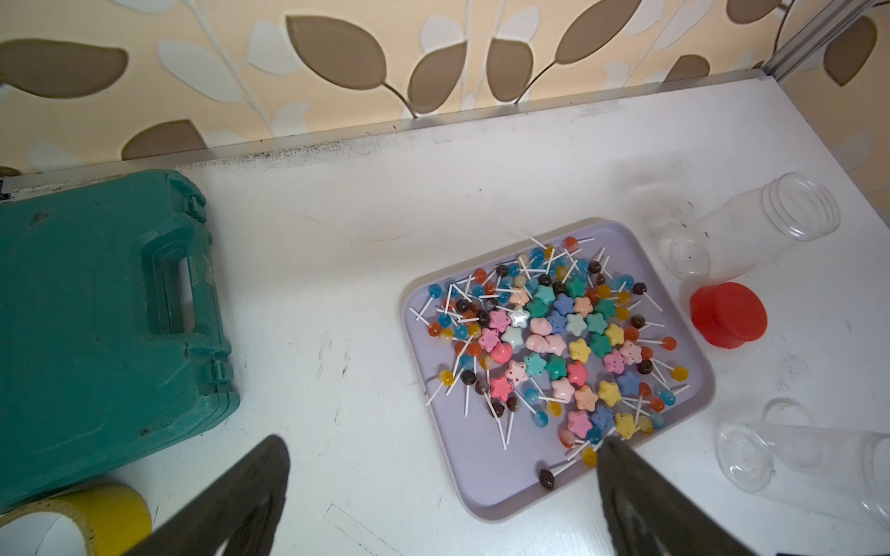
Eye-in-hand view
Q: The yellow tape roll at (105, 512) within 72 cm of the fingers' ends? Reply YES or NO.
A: YES
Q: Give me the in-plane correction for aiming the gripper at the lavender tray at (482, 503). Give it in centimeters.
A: 3.6 cm to the right, then 22.2 cm down
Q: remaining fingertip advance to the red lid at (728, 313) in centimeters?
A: 23.5 cm
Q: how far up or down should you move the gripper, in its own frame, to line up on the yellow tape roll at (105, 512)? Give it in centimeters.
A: 16.8 cm down
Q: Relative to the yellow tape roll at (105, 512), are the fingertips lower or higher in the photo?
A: higher
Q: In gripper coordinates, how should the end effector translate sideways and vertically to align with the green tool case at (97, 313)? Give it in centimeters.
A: 29.1 cm to the left, then 5.5 cm down
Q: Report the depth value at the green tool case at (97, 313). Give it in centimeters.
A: 26.0 cm
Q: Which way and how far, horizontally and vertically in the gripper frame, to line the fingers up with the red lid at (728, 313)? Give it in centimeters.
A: 32.5 cm to the right, then 10.6 cm down
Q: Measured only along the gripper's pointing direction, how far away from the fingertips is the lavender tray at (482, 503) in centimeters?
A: 10.8 cm
